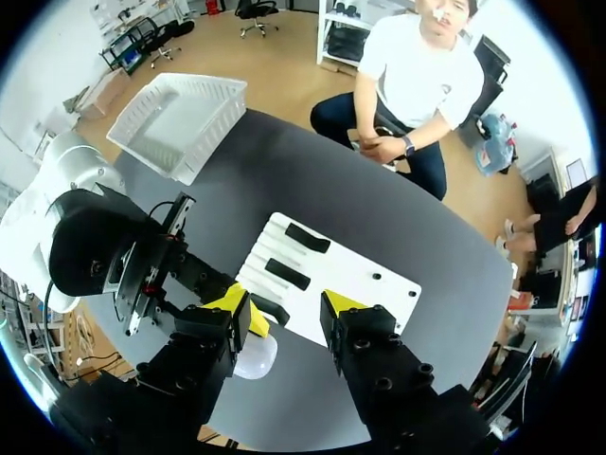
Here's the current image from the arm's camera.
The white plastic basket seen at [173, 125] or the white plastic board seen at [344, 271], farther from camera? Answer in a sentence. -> The white plastic basket is further.
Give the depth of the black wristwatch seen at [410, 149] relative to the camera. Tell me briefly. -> Around 558 millimetres.
